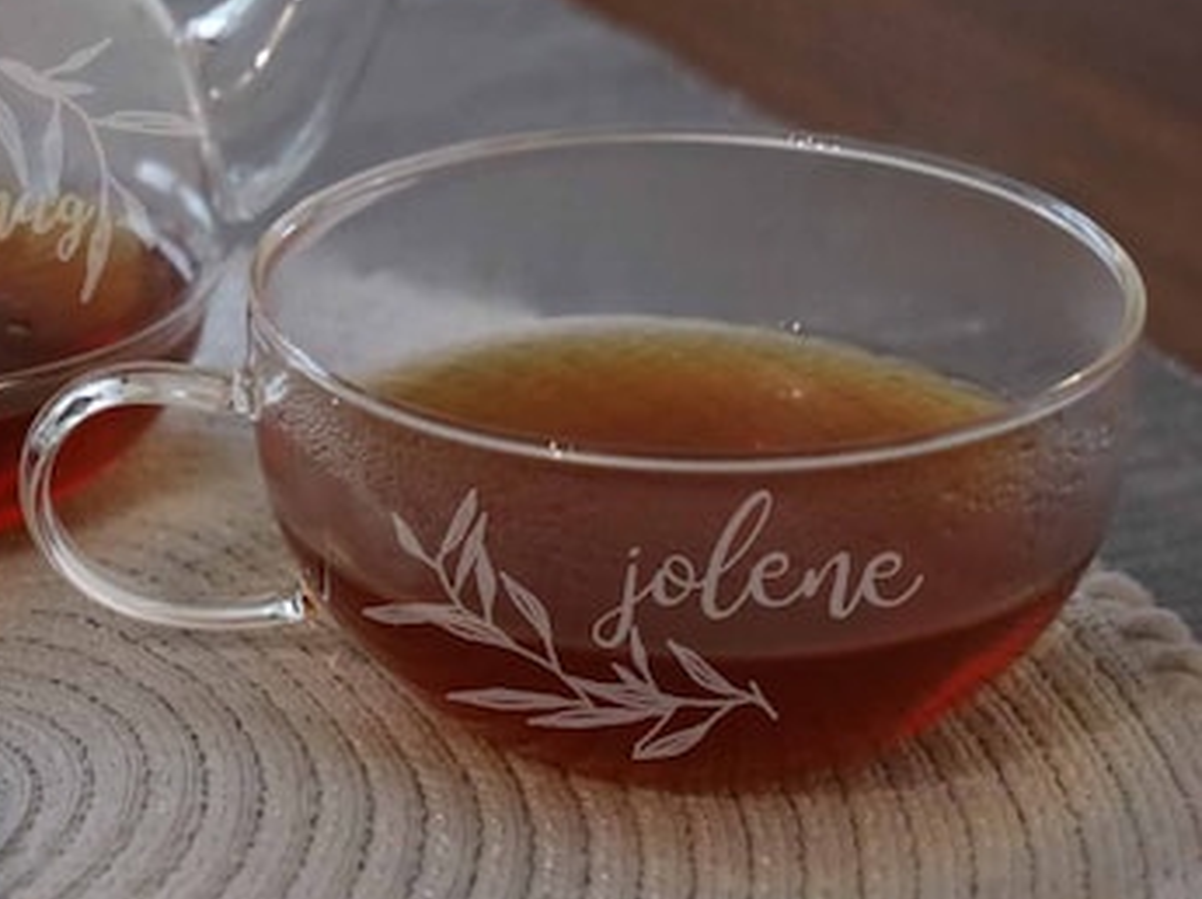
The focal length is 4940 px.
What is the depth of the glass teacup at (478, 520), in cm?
67.7
